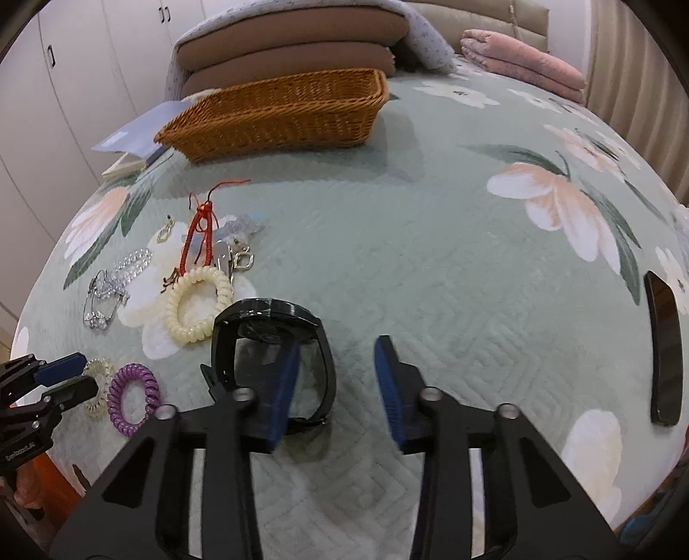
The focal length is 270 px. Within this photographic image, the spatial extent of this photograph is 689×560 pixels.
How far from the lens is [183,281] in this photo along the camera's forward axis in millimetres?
168

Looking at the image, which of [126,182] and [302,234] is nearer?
[302,234]

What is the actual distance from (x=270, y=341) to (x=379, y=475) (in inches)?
3.64

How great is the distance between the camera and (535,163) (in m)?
0.247

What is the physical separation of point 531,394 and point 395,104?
1.436ft

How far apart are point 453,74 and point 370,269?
84.6 cm

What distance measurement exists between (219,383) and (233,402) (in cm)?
5.0

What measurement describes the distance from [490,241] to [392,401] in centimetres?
15.3

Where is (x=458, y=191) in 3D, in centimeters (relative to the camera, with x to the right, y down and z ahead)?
(11.1, -7.6, 21.3)

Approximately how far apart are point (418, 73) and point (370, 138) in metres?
0.534

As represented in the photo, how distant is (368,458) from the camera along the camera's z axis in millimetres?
105

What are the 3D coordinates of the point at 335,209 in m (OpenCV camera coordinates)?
(0.000, -0.054, 0.210)

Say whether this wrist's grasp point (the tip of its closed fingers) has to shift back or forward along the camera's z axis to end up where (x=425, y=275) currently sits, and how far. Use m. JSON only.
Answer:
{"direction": "forward", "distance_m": 0.035}

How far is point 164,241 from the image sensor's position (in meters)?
0.211

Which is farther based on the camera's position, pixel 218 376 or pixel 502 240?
pixel 502 240

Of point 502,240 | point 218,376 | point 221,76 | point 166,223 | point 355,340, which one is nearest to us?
point 218,376

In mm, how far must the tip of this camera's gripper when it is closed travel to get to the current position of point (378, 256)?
73

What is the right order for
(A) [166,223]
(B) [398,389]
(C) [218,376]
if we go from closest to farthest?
1. (B) [398,389]
2. (C) [218,376]
3. (A) [166,223]

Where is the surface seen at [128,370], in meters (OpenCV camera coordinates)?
(-0.140, 0.064, 0.131)

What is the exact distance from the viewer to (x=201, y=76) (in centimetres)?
52.8

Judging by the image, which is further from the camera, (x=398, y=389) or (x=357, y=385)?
(x=357, y=385)

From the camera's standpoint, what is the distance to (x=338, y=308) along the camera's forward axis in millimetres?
157

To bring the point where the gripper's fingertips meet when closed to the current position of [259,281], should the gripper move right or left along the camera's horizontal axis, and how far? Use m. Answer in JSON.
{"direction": "left", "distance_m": 0.052}

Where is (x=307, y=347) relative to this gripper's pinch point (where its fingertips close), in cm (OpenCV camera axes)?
(-1.7, 0.3, 1.4)

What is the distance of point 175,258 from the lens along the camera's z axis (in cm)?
19.5

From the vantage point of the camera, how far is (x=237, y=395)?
73 millimetres

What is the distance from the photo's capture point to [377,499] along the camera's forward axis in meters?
0.092
